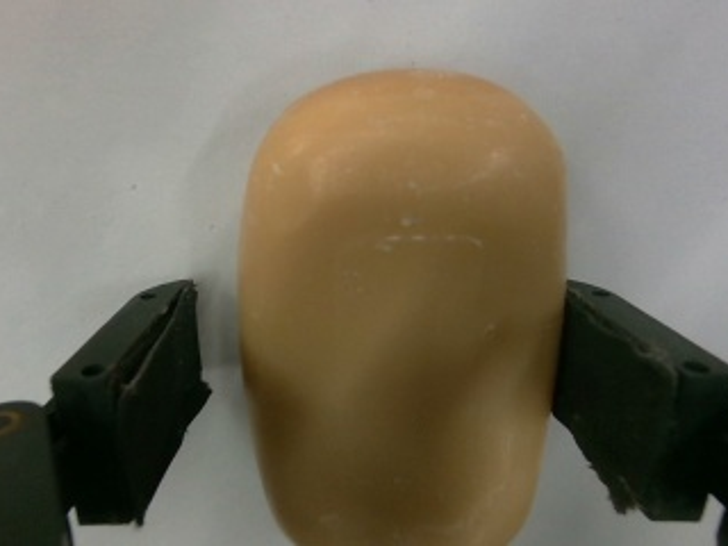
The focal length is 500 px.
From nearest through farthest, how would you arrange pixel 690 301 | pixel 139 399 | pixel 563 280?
pixel 139 399 < pixel 563 280 < pixel 690 301

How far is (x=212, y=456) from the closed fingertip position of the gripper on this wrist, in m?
0.052

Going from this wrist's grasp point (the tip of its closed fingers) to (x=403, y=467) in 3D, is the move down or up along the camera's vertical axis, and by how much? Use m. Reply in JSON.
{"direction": "down", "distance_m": 0.025}

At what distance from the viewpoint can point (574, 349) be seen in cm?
8.6

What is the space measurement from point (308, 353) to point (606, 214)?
70mm

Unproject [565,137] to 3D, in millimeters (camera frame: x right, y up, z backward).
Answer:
(40, 27, -101)

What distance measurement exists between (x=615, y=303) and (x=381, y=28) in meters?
0.064

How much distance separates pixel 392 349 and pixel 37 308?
7.9 cm

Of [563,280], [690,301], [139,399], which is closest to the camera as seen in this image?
[139,399]

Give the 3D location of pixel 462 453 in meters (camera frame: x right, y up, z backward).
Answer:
(0.017, -0.031, -0.085)

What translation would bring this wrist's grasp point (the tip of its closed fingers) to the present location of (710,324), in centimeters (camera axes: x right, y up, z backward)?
(7.5, -0.4, 0.0)

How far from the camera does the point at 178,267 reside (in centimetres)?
10.2

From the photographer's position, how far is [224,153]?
0.097m

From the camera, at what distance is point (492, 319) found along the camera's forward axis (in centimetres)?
8.0

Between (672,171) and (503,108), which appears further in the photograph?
(672,171)

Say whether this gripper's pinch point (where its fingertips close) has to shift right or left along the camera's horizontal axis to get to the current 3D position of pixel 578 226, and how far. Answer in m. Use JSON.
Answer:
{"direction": "right", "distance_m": 0.043}

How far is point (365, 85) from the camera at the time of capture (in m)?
0.077

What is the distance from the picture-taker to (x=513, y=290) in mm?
80

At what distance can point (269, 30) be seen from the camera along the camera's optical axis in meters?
0.091

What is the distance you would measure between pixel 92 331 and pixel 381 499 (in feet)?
0.232

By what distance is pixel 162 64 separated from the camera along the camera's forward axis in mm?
91

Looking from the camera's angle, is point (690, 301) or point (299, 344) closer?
point (299, 344)

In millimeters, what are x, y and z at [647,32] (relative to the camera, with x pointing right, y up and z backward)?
(53, 45, -97)

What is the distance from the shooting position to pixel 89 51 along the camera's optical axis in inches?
3.52

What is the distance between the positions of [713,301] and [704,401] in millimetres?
58

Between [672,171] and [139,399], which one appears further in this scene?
[672,171]
